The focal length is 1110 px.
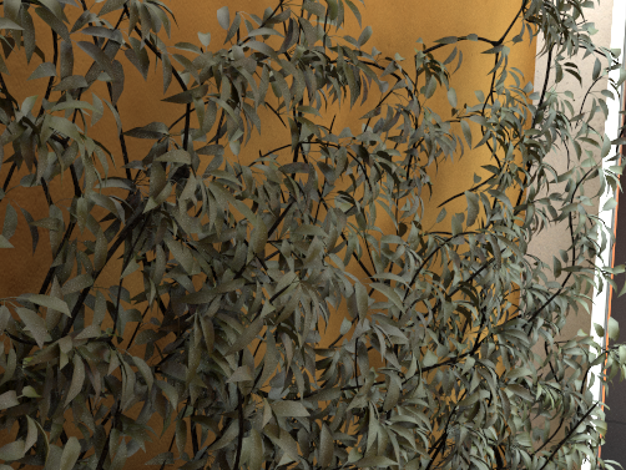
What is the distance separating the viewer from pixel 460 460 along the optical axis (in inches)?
90.5

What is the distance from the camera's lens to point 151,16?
168 centimetres

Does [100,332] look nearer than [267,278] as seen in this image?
Yes

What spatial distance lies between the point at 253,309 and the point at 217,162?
299mm

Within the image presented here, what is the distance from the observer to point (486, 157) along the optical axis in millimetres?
3388

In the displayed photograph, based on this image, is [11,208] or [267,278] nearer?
[11,208]

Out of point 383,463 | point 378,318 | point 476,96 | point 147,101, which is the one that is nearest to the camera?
point 383,463

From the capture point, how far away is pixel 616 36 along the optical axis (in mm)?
3522

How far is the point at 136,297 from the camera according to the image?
1.84m

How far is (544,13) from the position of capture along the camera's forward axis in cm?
267

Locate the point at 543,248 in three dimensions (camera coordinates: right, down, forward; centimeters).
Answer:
(75, 5, 360)

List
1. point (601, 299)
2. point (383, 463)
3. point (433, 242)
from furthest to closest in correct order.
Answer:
point (601, 299) → point (433, 242) → point (383, 463)

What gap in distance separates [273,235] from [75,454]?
74 centimetres

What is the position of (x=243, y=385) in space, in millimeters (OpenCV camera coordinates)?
(-105, 230, 1681)

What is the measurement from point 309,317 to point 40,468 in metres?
0.66

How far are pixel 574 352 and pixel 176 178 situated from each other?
1.82 metres

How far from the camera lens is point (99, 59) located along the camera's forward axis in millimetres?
1682

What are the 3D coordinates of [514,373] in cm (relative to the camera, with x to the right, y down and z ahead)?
(45, 31, 246)

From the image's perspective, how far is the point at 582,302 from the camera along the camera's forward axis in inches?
125

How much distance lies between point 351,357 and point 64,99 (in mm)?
910

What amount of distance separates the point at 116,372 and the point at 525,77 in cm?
195

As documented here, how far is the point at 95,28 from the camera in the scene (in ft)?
5.62

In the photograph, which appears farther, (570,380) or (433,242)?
(570,380)
